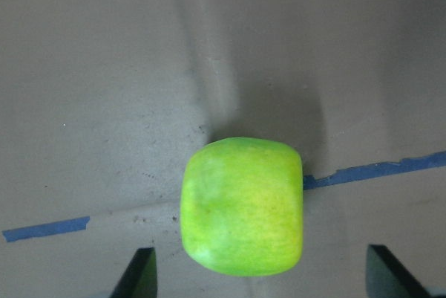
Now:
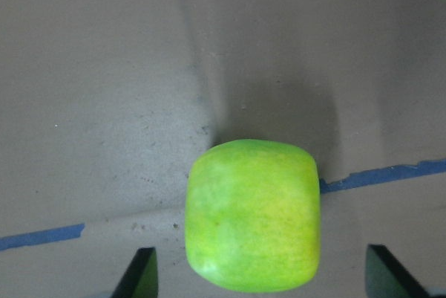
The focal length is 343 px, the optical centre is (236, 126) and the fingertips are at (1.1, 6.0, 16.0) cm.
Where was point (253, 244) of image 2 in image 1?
[240, 230]
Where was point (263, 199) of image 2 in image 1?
[249, 189]
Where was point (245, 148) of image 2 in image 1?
[235, 144]
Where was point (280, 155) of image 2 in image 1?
[267, 151]
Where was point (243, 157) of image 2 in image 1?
[233, 153]
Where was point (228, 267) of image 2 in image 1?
[218, 250]
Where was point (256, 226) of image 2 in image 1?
[243, 213]
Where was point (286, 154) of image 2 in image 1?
[272, 150]
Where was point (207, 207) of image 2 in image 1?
[200, 197]
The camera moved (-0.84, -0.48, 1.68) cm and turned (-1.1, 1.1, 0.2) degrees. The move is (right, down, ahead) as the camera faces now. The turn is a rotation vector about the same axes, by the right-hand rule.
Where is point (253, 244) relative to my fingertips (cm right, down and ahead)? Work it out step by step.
In image 1: (240, 230)
Lens distortion: small
Corrected for the turn = (240, 230) rotated by (1.1, -1.1, -0.2) degrees = (234, 223)
Shift in y = 223 - 244 = -21 px
Pixels from centre = 223 - 126 = 97 px
Depth = (focal length * move down - pixels from centre * move ahead) / shift = (343 * (-0.48) - 97 * 1.68) / (-21) = (-164.64 - 162.96) / (-21) = -327.6 / (-21) = 15.6 cm
Right of the camera = (x - centre x) * depth / focal length = (253 - 236) * 15.6 / 343 = 0.8 cm
Down from the camera = (y - centre y) * depth / focal length = (244 - 126) * 15.6 / 343 = 5.4 cm
From the fingertips = (right, down, depth) - fingertips = (0.8, 5.4, 15.6) - (1.1, 6.0, 16.0) = (-0.3, -0.6, -0.4) cm
Between the fingers? yes
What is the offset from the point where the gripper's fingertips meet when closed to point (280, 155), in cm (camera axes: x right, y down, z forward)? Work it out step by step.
In image 1: (267, 151)
Lens distortion: small
Corrected for the turn = (267, 151) rotated by (1.1, -1.1, -0.2) degrees = (260, 144)
Shift in x = 260 - 280 = -20 px
Pixels from centre = 260 - 236 = 24 px
Depth = (focal length * move right - pixels from centre * move ahead) / shift = (343 * (-0.84) - 24 * 1.68) / (-20) = (-288.12 - 40.32) / (-20) = -328.44 / (-20) = 16.4 cm
Right of the camera = (x - centre x) * depth / focal length = (280 - 236) * 16.4 / 343 = 2.1 cm
Down from the camera = (y - centre y) * depth / focal length = (155 - 126) * 16.4 / 343 = 1.4 cm
From the fingertips = (right, down, depth) - fingertips = (2.1, 1.4, 16.4) - (1.1, 6.0, 16.0) = (1.0, -4.6, 0.4) cm
Between the fingers? no
